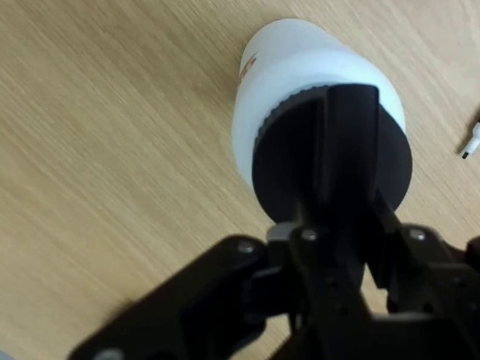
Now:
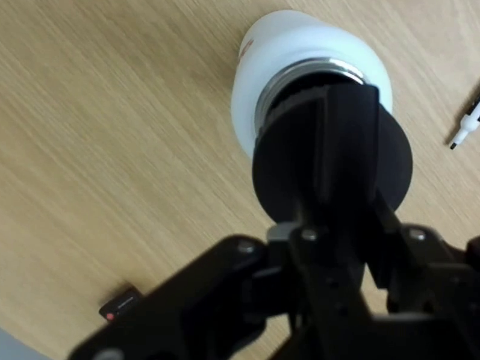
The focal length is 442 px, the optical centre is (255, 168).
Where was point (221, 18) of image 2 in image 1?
[223, 28]
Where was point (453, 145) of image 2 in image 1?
[465, 154]
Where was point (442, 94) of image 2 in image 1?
[453, 101]
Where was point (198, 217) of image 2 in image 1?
[202, 232]
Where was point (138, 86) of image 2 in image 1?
[137, 101]
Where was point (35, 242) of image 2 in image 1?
[34, 262]
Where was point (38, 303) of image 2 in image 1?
[39, 324]
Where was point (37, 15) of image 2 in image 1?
[30, 30]
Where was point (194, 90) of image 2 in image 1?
[196, 103]
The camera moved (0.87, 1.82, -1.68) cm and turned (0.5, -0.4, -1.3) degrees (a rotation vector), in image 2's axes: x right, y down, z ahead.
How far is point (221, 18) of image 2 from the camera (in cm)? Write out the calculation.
Match in image 1: (223, 28)
Lens distortion: small
Without the rotation = (223, 28) rotated by (-0.5, 0.4, 1.3) degrees = (229, 32)
Shift in y = 32 − 18 = 14 px
Pixels from centre = 32 − 168 = -136 px
Depth = (focal length × move down − pixels from centre × move ahead) ÷ shift = (442 × 1.82 − (-136) × (-1.68)) ÷ 14 = (804.44 − 228.48) ÷ 14 = 575.96 ÷ 14 = 41.1 cm
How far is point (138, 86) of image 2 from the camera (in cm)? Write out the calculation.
Match in image 1: (137, 101)
Lens distortion: small
Without the rotation = (137, 101) rotated by (-0.5, 0.4, 1.3) degrees = (142, 102)
Shift in y = 102 − 86 = 16 px
Pixels from centre = 102 − 168 = -66 px
Depth = (focal length × move down − pixels from centre × move ahead) ÷ shift = (442 × 1.82 − (-66) × (-1.68)) ÷ 16 = (804.44 − 110.88) ÷ 16 = 693.56 ÷ 16 = 43.3 cm
